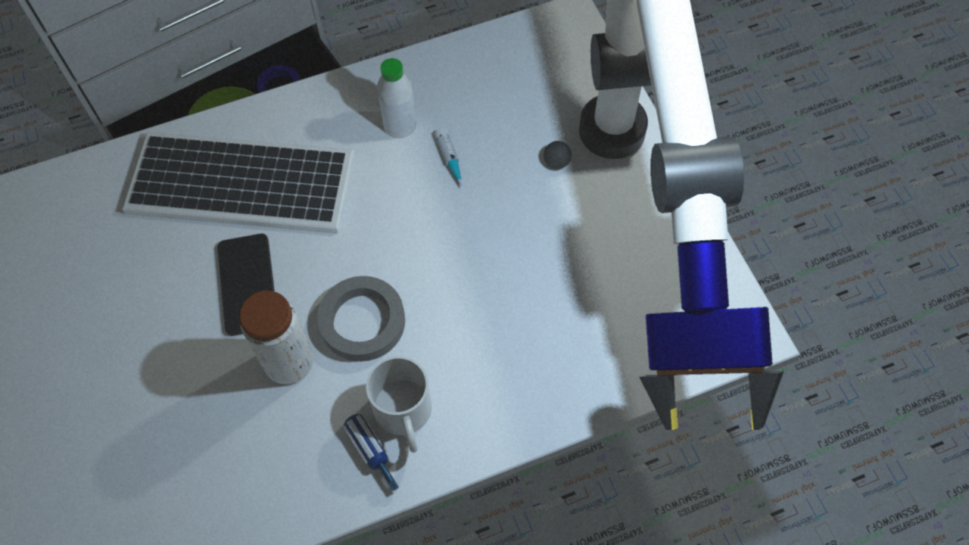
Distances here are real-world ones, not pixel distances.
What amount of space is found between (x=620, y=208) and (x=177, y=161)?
2.050 feet

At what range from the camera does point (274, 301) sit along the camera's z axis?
1131mm

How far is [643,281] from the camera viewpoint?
1.308 m

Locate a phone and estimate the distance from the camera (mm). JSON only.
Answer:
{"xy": [243, 275], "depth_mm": 1309}

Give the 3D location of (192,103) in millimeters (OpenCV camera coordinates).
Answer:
(-749, -434, 2516)

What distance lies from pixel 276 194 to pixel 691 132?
2.008ft

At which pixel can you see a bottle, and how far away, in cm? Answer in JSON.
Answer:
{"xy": [396, 100], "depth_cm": 133.6}

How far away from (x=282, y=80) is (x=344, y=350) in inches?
59.37

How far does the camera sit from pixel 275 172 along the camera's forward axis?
137.2 centimetres

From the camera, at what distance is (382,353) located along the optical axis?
1.258m

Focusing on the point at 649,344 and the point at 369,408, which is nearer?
the point at 649,344

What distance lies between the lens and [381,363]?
46.31 inches

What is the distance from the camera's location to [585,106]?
1.398 metres

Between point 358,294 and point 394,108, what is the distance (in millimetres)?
264

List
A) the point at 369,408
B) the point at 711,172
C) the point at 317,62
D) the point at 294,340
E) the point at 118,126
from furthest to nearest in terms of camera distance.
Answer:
1. the point at 317,62
2. the point at 118,126
3. the point at 369,408
4. the point at 294,340
5. the point at 711,172

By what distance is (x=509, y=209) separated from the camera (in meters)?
1.361

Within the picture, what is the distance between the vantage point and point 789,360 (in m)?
1.268

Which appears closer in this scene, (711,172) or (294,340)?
(711,172)

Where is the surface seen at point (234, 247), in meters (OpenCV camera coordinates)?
(-0.339, -0.033, 1.328)
